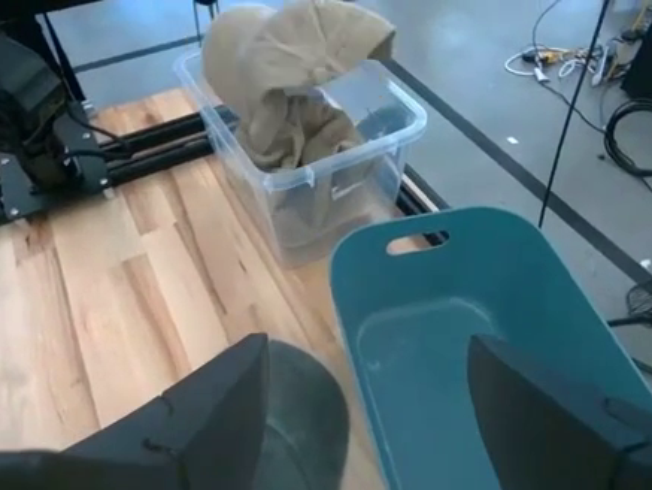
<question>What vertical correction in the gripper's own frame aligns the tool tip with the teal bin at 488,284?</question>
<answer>Down: 0.124 m</answer>
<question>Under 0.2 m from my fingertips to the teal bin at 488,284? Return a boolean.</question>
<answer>False</answer>
